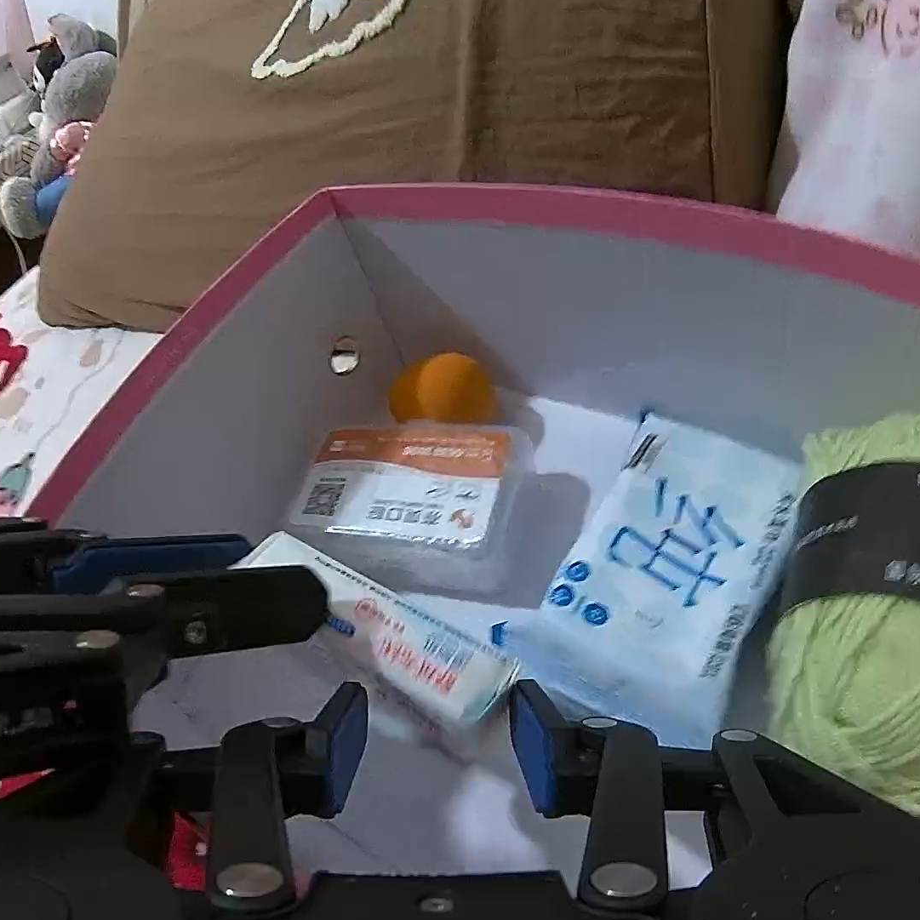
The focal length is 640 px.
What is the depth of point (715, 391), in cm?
21.1
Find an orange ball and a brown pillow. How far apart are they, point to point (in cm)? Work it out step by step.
Orange ball: pixel (448, 388), depth ~ 24.7 cm
Brown pillow: pixel (511, 73), depth ~ 18.6 cm
Difference across the image ~ 11.6 cm
Depth difference = 24.7 - 18.6 = 6.1 cm
Straight-line distance = sqrt(difference across the image**2 + depth difference**2) = sqrt(11.6**2 + 6.1**2) = 13.1 cm
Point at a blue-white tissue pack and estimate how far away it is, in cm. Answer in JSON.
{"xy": [652, 603], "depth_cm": 18.5}
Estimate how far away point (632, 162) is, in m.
0.189
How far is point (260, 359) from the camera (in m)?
0.236
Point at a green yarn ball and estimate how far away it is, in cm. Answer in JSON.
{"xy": [894, 692], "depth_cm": 11.6}
